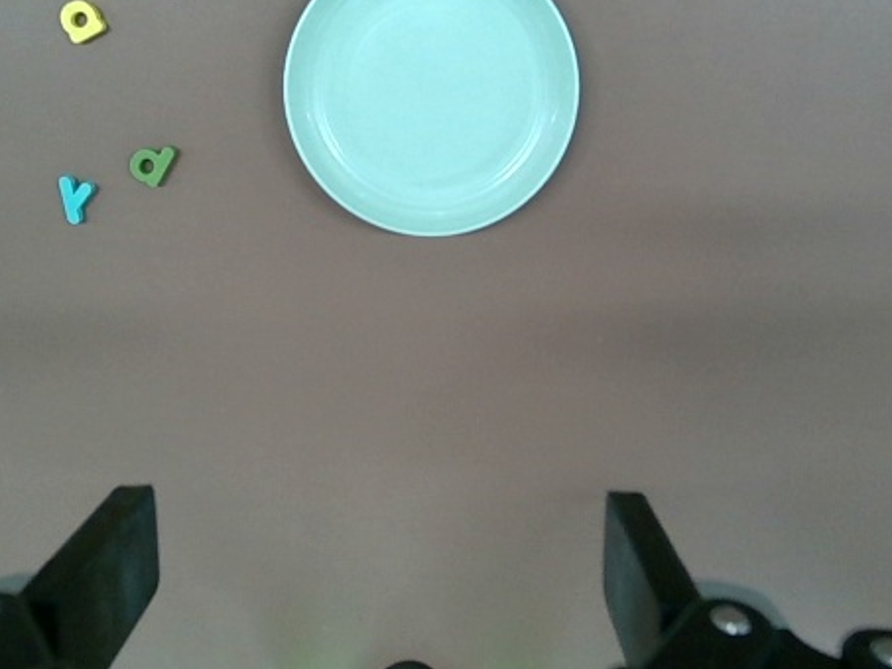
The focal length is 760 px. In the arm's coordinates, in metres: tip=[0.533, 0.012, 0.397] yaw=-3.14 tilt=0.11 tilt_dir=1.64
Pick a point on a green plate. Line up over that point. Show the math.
Green plate: pixel (434, 87)
Where the gripper would land: (413, 190)
Error right in the image ≈ 0.016 m
Error up in the image ≈ 0.073 m
Image right, in the arm's axes = (cos(yaw), sin(yaw)) = (cos(-3.14), sin(-3.14)) = (-1.000, -0.002)
Image up, in the arm's axes = (-sin(yaw), cos(yaw)) = (0.002, -1.000)
Move = error right × image right + error up × image up = 0.016 × (-1.000, -0.002) + 0.073 × (0.002, -1.000) = (-0.016, -0.073) m
Target = tip + move = (0.533, 0.012) + (-0.016, -0.073) = (0.517, -0.061) m
Distance to move = √((-0.016)² + (-0.073)²) = 0.075 m
Lined up to begin with (within 0.02 m)? 0.075 ≥ 0.02, so no
